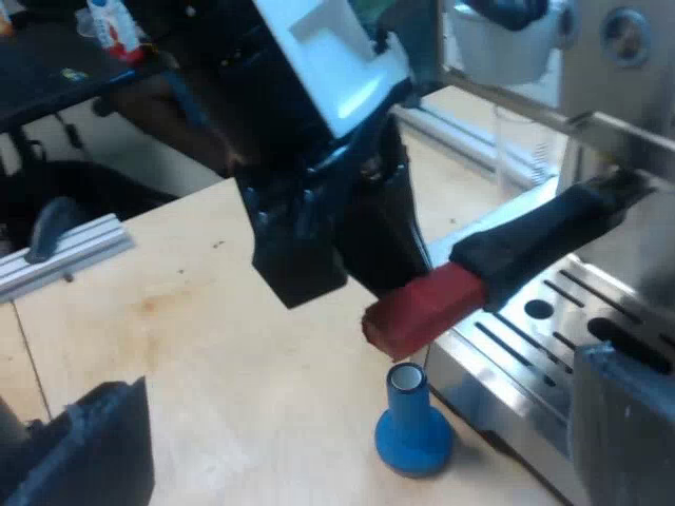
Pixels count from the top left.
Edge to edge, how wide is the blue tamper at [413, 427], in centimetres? about 4.6 cm
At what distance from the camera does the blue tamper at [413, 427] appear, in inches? about 15.7 in
